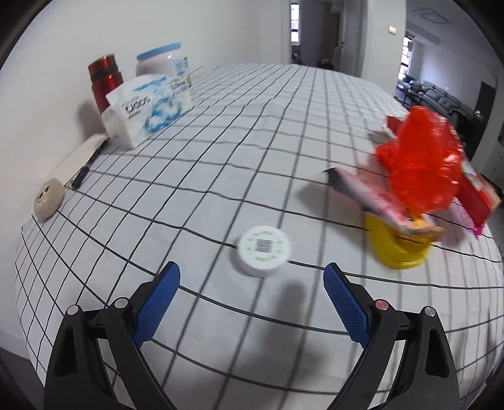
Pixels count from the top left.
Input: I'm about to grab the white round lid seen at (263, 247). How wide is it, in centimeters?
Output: 3.8 cm
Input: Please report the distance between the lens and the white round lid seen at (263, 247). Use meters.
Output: 0.139 m
